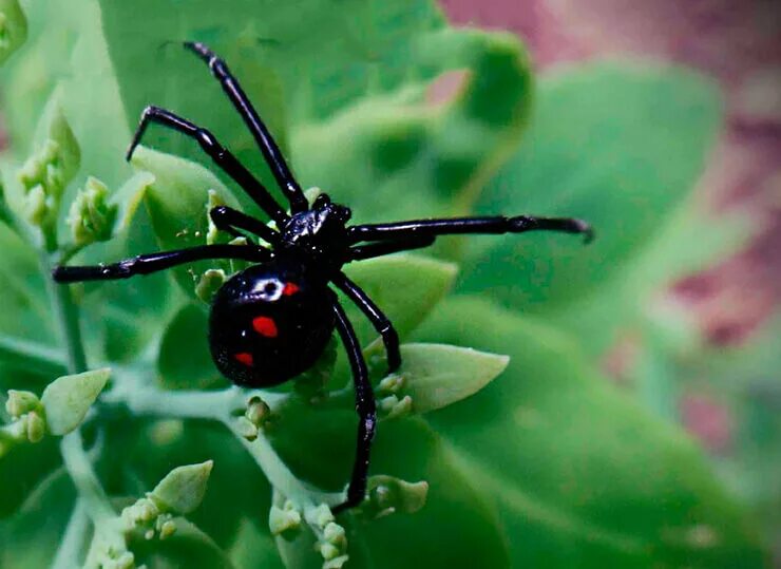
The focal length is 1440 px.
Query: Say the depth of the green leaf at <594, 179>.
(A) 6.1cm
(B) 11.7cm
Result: B
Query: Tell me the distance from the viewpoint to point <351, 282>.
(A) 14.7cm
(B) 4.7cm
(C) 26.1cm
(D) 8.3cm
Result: D
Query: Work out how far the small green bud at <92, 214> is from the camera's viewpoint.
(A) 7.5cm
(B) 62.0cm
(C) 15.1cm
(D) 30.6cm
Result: A
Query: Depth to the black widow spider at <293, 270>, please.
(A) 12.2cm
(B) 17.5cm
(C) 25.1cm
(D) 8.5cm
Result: D
